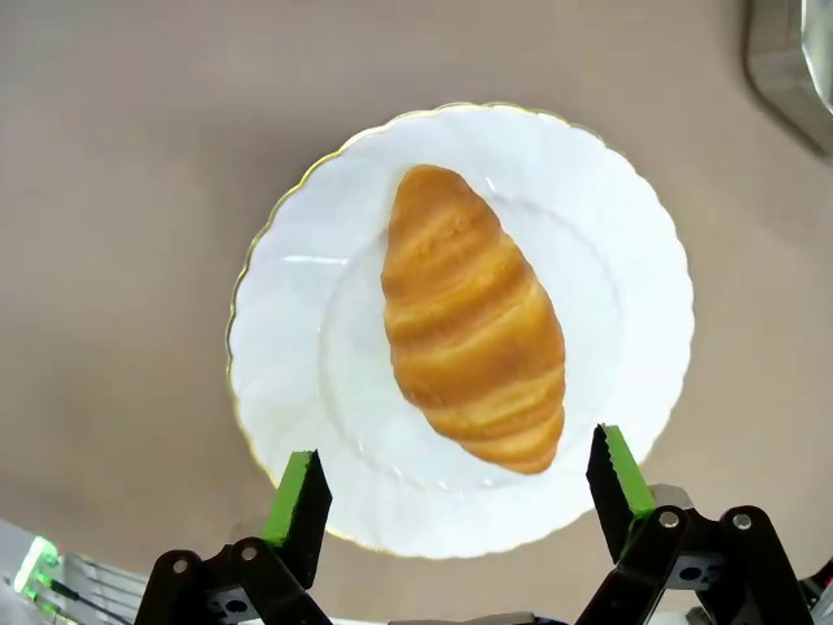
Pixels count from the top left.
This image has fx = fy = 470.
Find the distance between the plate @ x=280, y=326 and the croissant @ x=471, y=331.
~7.9 cm
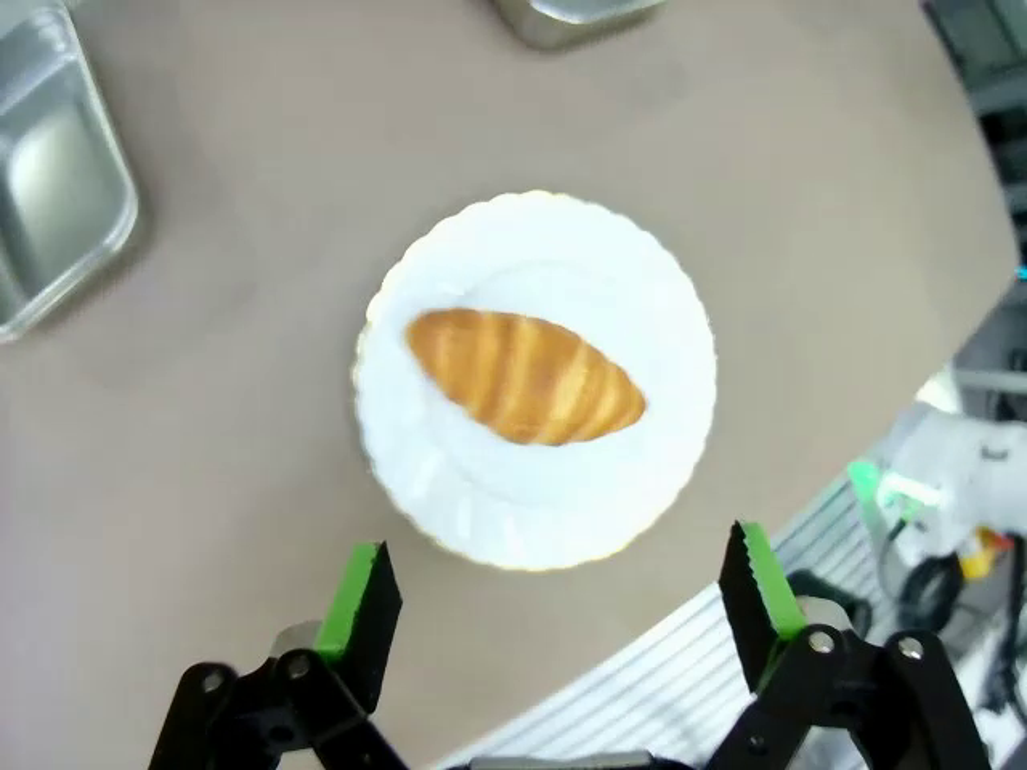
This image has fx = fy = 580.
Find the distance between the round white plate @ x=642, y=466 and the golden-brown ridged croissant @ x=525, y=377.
~10.9 cm
